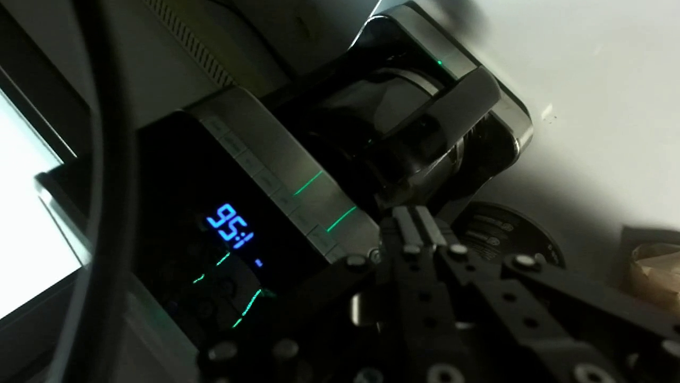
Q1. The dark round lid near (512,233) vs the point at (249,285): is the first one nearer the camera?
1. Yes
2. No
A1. 2

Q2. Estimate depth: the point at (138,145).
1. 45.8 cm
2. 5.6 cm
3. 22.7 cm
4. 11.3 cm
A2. 3

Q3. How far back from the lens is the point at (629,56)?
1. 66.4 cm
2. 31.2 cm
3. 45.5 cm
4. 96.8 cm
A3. 2

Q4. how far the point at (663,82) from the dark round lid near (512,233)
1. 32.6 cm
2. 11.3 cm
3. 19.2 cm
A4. 3

